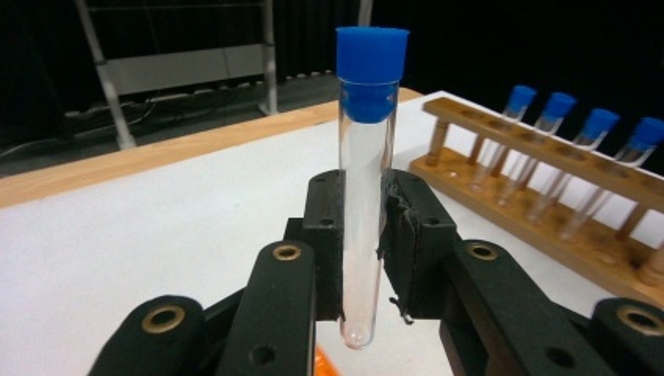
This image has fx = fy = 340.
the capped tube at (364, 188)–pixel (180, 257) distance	24.0 centimetres
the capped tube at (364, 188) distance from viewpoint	7.7 centimetres
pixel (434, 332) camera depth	23.1 centimetres
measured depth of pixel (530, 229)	30.3 centimetres
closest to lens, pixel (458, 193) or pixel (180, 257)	Pixel (180, 257)
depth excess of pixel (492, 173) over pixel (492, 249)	29.7 centimetres
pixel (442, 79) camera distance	125.3 centimetres
